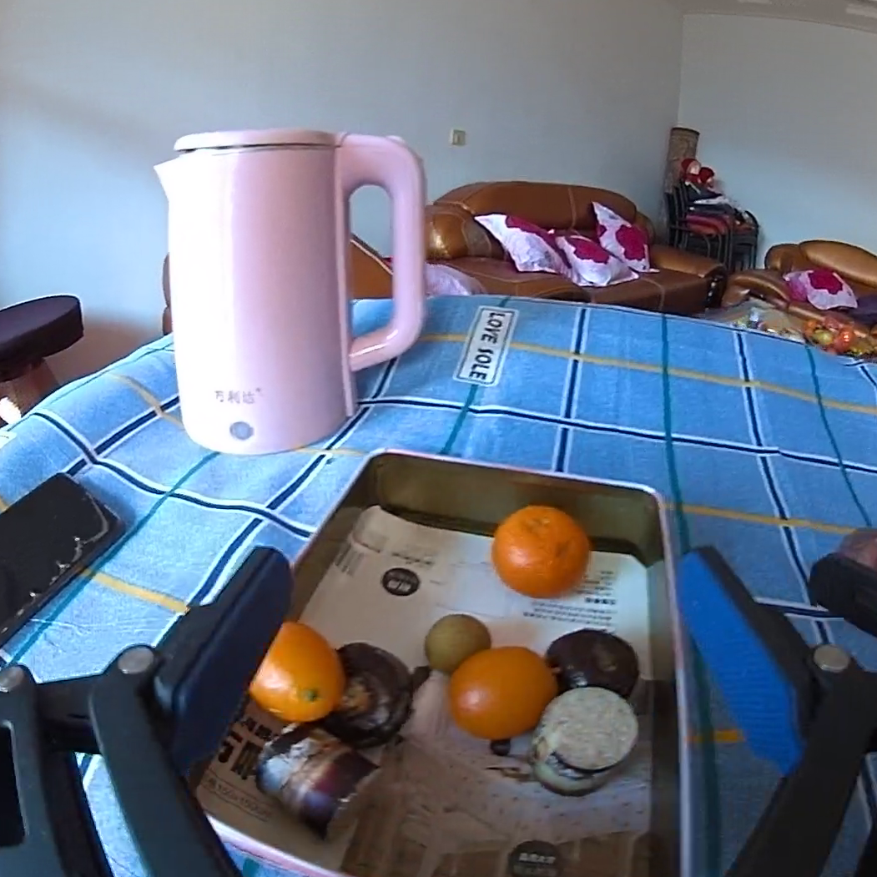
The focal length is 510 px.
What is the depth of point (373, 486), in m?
0.266
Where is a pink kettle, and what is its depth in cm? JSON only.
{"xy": [257, 204], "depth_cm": 27.0}
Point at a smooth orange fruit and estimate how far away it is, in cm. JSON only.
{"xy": [540, 547], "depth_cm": 22.2}
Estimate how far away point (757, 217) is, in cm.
365.0
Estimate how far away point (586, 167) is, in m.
3.320
